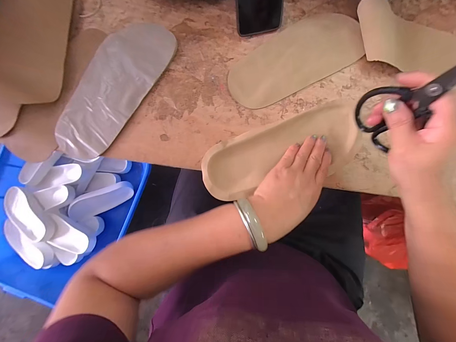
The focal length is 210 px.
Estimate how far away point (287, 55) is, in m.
0.35
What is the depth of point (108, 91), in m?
0.34
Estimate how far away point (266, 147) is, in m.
0.30
